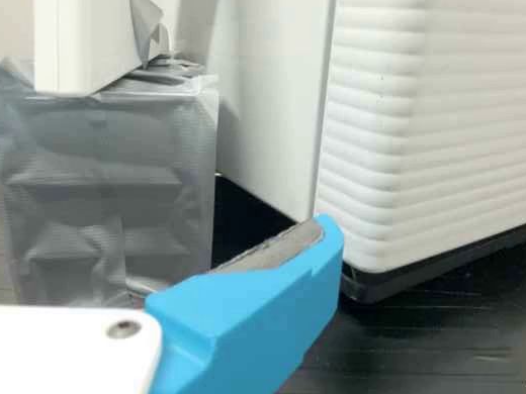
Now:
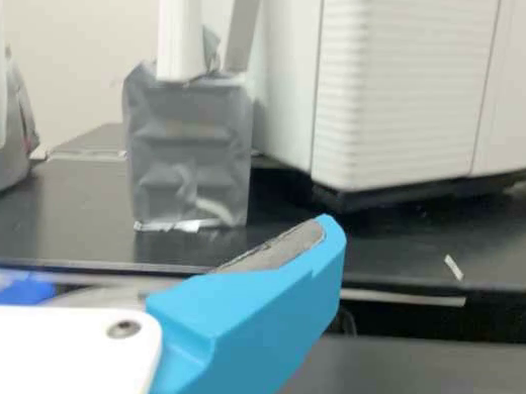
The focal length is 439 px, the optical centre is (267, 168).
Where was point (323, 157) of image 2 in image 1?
[331, 215]
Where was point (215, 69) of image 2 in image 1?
[158, 56]
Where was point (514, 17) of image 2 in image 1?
out of view
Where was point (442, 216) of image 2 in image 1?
[492, 278]
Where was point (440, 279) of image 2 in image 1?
out of view
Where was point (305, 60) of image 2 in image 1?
[304, 52]
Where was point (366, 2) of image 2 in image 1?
out of view
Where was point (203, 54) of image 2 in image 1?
[132, 34]
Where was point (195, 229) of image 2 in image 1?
hidden
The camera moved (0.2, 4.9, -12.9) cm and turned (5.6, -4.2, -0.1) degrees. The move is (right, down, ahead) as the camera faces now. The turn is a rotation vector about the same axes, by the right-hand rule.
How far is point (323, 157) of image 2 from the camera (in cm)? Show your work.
In image 1: (331, 215)
Lens distortion: small
With the camera's turn undone = (331, 215) rotated by (-5.6, 4.2, 0.1) degrees = (365, 260)
Disparity in y = 260 − 157 = 103 px
Pixels from centre = 260 − 168 = 92 px
Depth = (focal length × move down − pixels from centre × move ahead) ÷ disparity = (439 × 4.9 − 92 × (-12.9)) ÷ 103 = (2151.1 − (-1186.8)) ÷ 103 = 3337.9 ÷ 103 = 32.4 cm
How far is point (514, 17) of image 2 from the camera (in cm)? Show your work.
In image 1: out of view, so can't triangulate
Depth ≈ 33.7 cm
